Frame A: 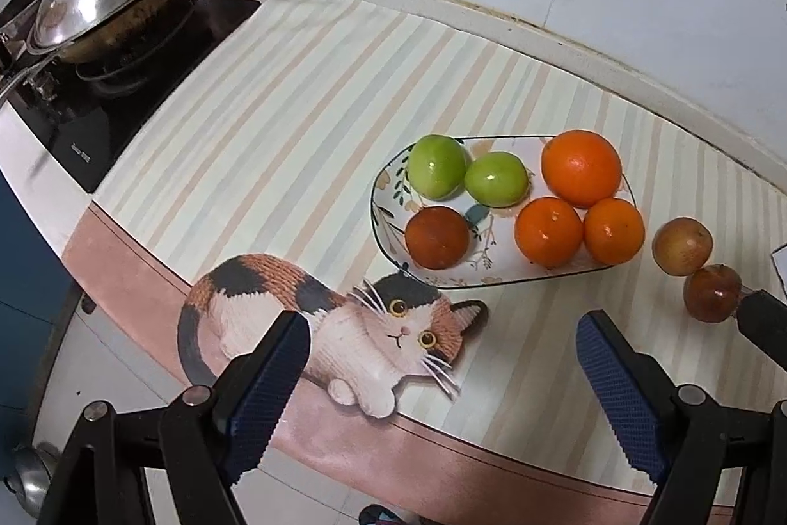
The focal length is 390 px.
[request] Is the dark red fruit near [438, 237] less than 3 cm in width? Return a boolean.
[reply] False
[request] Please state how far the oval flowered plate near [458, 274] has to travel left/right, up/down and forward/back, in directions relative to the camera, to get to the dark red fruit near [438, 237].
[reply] Left: 1.8 cm / up: 3.7 cm / back: 2.9 cm.
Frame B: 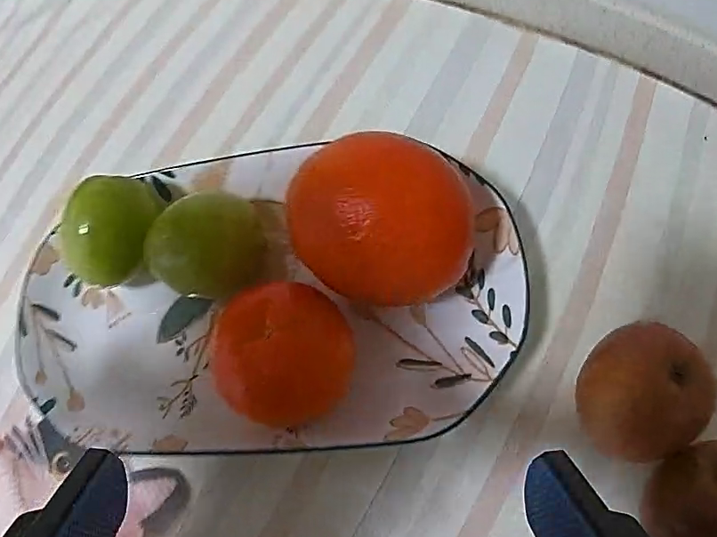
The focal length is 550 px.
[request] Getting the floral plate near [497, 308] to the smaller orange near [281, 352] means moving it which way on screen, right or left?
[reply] Left.
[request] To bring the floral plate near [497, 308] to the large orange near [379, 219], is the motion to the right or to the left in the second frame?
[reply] Left.
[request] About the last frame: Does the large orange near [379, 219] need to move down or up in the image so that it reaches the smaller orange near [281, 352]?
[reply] Down.
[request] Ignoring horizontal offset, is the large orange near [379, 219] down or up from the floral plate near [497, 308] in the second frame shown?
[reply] Up.
